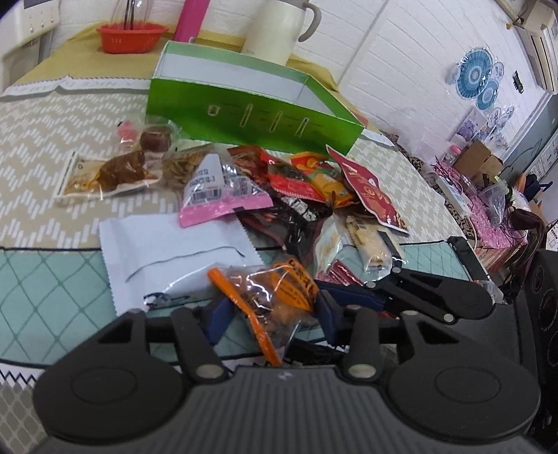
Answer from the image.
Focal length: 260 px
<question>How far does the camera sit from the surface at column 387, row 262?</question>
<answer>The depth is 24.7 cm.</answer>
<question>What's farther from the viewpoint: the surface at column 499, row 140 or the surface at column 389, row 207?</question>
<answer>I'd go with the surface at column 499, row 140.</answer>
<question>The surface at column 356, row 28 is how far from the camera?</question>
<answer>I'd estimate 63.3 cm.</answer>
